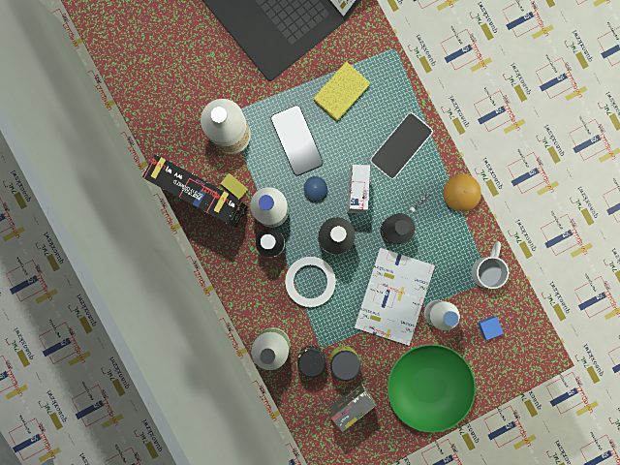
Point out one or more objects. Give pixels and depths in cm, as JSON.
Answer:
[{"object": "sponge", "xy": [341, 91], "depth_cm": 228.6}, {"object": "can", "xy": [345, 363], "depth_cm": 218.2}]

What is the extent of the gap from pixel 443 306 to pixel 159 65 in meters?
0.835

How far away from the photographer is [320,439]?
2299 millimetres

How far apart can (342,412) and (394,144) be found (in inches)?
23.98

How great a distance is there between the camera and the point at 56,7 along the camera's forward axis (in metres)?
3.244

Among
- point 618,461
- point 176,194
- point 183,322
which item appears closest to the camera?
point 176,194

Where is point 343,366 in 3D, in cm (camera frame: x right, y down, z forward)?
(7.1, 28.5, 218.2)

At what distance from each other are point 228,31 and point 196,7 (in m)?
0.094

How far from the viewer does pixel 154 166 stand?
203.3 centimetres

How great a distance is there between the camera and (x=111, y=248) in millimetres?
2049

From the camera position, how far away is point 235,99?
232.2 centimetres

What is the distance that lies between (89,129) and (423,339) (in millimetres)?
1008

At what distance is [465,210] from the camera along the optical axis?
7.435 ft

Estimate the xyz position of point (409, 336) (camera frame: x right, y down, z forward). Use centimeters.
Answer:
(22.2, 23.2, 229.6)

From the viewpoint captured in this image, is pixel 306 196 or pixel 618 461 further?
pixel 618 461

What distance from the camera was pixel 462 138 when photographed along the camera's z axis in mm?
3232

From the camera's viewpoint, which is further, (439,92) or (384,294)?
(439,92)

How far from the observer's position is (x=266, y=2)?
7.600 feet
